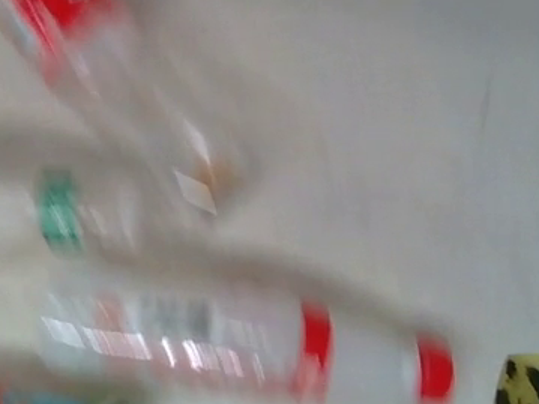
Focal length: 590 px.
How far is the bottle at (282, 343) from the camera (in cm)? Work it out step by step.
Physical span ≈ 20.5 cm
Endpoints: (40, 315), (453, 363)
Span in pixels = sqrt((453 - 40)^2 + (363 - 315)^2) = 416 px
Depth = focal length * physical span / span in pixels = 590 * 20.5 / 416 = 29.1 cm
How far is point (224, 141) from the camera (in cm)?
33.9
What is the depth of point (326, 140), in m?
0.328
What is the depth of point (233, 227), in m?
0.335
